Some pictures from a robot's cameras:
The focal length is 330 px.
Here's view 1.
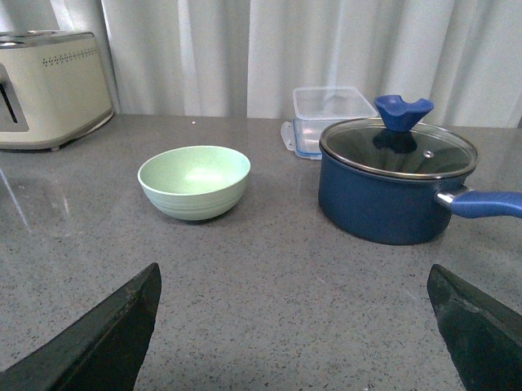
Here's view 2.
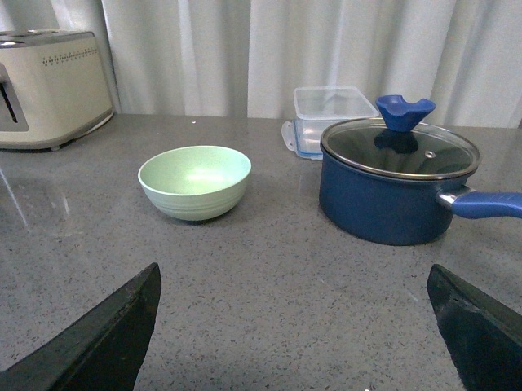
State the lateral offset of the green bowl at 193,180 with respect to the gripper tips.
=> left: 10.2 cm
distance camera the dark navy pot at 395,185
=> around 30.6 cm
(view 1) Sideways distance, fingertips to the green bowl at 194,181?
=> left: 10.1 cm
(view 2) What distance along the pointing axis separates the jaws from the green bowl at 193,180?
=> around 32.1 cm
